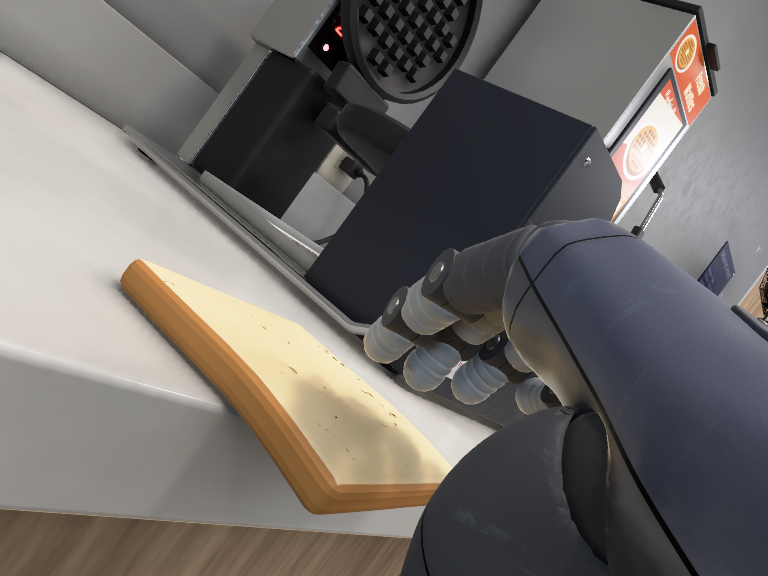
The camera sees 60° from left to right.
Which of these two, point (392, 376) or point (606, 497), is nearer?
point (606, 497)

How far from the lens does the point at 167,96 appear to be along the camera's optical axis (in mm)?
782

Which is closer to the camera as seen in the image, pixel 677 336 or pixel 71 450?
pixel 677 336

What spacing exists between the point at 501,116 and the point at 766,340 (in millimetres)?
364

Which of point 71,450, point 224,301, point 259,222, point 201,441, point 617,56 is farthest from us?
point 617,56

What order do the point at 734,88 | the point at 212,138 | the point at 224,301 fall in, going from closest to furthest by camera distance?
the point at 224,301
the point at 212,138
the point at 734,88

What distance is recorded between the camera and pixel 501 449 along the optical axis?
101 mm

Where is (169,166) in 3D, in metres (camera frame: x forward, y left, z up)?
(0.590, 0.190, 0.107)

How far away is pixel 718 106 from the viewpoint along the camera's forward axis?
182.5cm

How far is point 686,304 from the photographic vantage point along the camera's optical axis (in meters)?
0.10

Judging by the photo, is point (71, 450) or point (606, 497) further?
point (71, 450)

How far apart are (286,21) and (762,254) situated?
9.003 ft

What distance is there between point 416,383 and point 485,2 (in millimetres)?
989

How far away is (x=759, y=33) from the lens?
1.76 meters

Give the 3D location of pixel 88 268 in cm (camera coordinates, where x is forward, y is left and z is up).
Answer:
(21.0, 9.3, 0.6)

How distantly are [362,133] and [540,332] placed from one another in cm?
45.2

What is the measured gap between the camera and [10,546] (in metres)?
0.19

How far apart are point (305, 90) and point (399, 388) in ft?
1.33

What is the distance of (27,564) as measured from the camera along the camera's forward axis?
0.20 meters

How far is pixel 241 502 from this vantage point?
20.7cm

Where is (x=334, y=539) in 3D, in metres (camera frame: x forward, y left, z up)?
(0.318, 0.024, -0.120)

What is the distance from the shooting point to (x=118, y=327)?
0.592 ft

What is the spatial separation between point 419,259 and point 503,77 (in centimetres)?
74.9
